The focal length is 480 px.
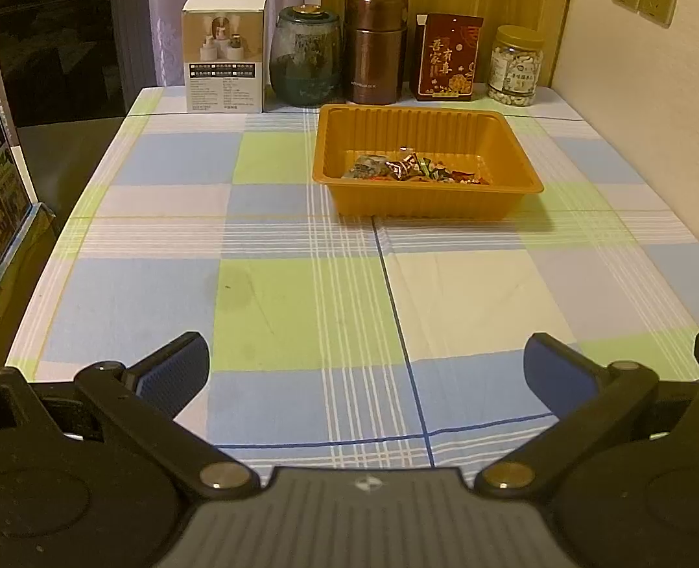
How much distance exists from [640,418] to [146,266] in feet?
1.65

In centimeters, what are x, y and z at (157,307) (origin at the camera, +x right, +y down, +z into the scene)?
(-19.1, 2.7, 45.8)

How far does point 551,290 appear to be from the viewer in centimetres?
49.8

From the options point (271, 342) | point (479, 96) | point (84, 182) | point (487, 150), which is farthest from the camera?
point (84, 182)

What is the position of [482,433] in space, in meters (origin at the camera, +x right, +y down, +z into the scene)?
(0.108, 0.126, 0.378)

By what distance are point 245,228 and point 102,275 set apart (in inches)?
6.90

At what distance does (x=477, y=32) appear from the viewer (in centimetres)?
74.0

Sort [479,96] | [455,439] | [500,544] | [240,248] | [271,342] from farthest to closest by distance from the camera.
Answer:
[479,96], [240,248], [271,342], [455,439], [500,544]

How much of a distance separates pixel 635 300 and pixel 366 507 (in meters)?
0.54

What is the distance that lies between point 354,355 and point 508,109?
61.9 cm

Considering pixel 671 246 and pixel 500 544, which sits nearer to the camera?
pixel 500 544

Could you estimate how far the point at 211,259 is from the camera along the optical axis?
513 mm

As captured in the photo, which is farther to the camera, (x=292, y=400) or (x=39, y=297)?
(x=39, y=297)

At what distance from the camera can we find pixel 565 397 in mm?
110

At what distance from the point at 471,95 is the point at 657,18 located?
1.238ft

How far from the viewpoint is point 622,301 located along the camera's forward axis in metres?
0.48

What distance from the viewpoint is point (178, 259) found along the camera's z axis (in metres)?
0.51

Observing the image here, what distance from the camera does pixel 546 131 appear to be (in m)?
0.77

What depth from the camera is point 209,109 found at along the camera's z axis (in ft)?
2.47

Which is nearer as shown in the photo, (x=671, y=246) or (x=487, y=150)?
(x=671, y=246)

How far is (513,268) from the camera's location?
52.5 cm

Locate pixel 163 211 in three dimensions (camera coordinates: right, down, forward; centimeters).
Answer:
(-23.1, -8.5, 56.5)

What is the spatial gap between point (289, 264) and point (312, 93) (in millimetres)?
396
